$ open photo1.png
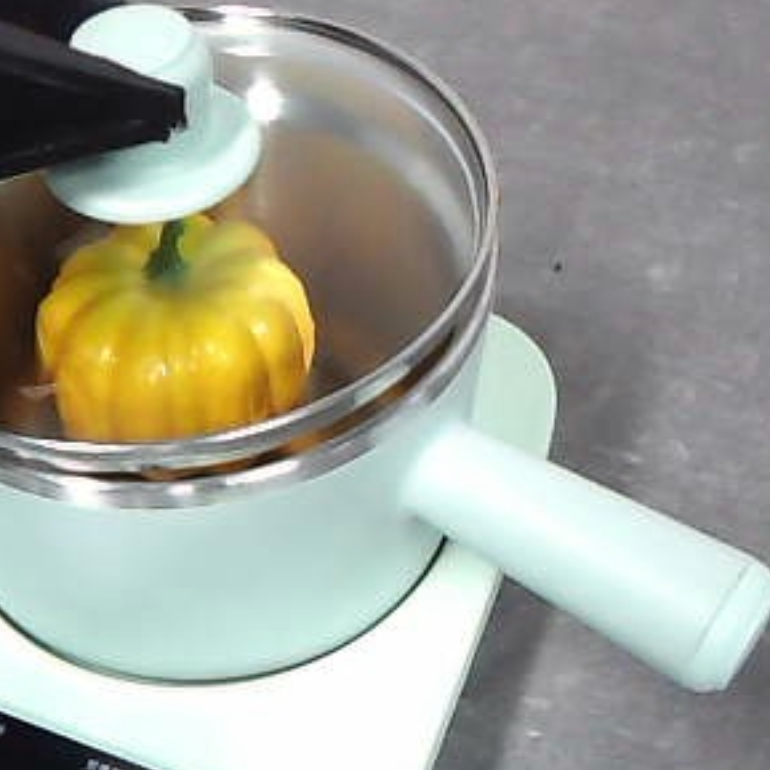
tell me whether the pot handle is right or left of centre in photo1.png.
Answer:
Right.
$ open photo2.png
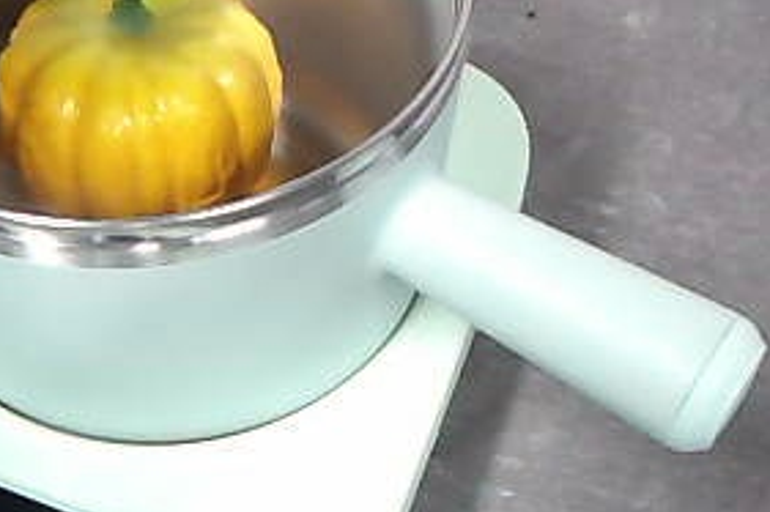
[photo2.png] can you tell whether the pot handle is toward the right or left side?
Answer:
Right.
